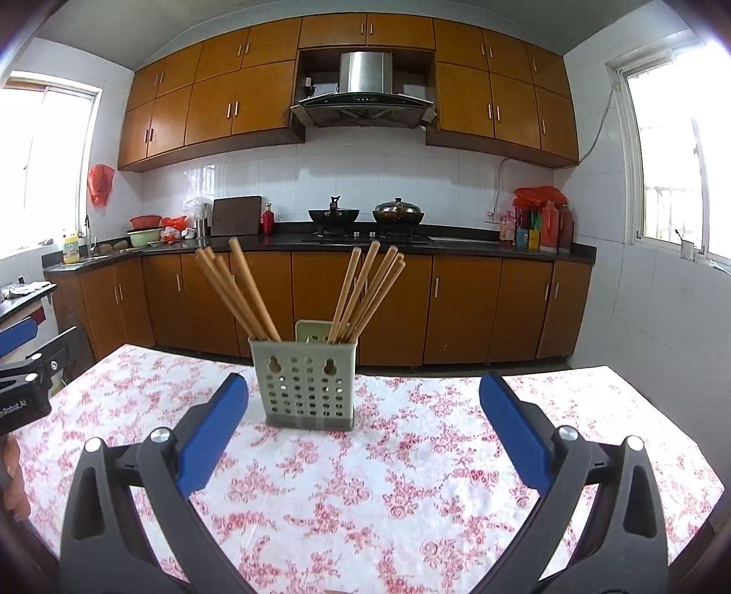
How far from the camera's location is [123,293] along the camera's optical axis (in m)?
1.286

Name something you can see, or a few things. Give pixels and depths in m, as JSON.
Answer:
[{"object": "pale green perforated plastic holder", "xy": [304, 382], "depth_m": 0.334}, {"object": "long tan wooden chopsticks", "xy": [237, 292], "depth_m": 0.277}]

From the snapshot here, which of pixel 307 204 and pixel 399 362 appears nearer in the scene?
pixel 399 362

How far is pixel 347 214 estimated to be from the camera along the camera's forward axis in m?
1.575

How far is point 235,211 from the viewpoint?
1.866m

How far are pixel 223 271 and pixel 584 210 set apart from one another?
2157mm

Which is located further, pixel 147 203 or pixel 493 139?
pixel 147 203

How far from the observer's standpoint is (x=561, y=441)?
0.197ft

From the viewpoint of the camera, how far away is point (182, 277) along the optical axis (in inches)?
58.54

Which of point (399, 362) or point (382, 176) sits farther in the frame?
point (382, 176)

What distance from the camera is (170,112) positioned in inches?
53.11

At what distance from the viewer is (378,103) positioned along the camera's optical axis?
52.12 inches

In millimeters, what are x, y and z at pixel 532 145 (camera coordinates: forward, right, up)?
(1408, 1110, 1007)

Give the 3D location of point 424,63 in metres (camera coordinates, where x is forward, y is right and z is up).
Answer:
(1.426, 0.423, 1.646)

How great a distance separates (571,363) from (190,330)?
8.755ft

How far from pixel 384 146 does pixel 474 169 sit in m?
0.687

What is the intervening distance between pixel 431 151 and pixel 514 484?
2.027 m

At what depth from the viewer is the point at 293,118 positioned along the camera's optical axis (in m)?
1.463
